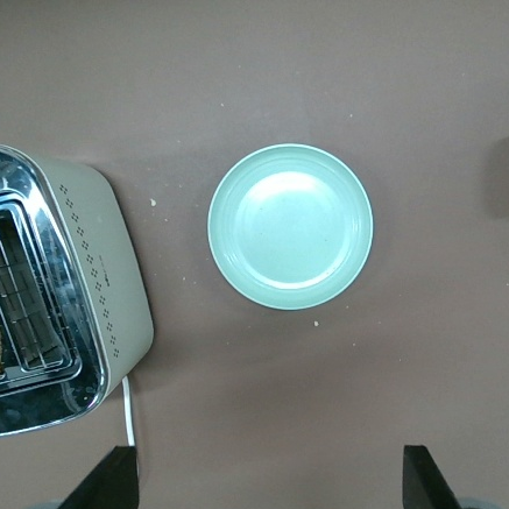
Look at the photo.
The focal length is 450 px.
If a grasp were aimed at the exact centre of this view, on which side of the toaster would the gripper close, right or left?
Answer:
right
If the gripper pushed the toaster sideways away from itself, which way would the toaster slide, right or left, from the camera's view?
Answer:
left
